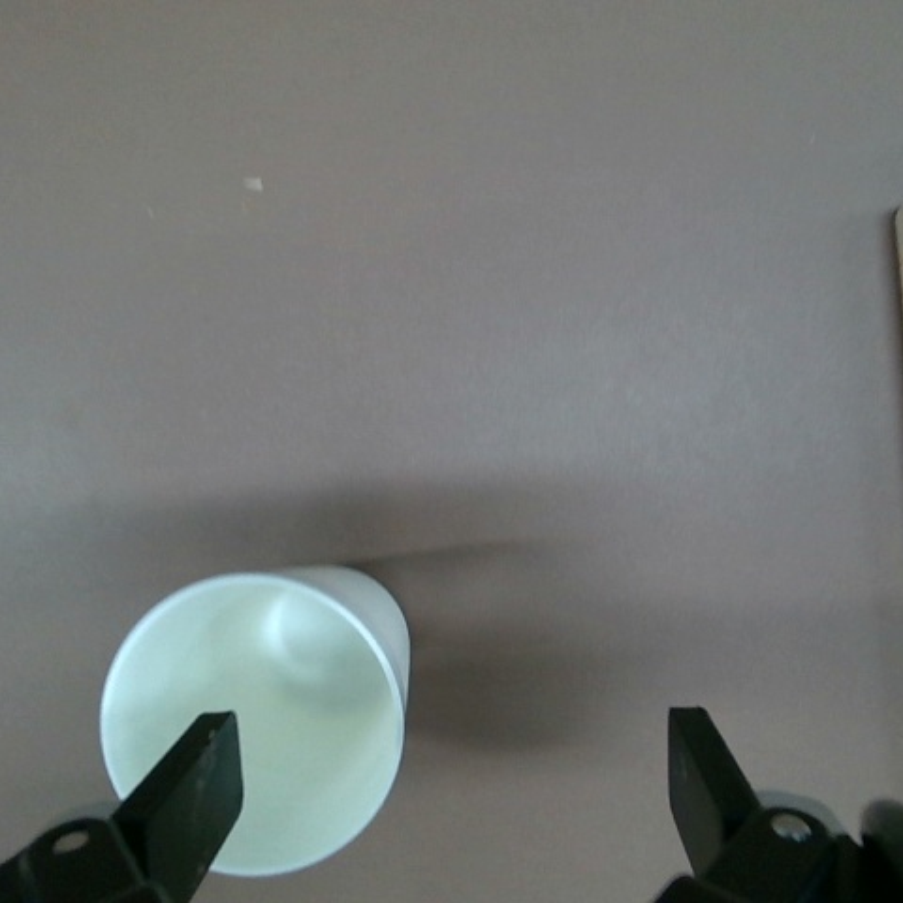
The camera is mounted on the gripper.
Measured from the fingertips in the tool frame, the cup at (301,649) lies 6.0 centimetres to the left, 2.1 centimetres down and 9.5 centimetres forward.
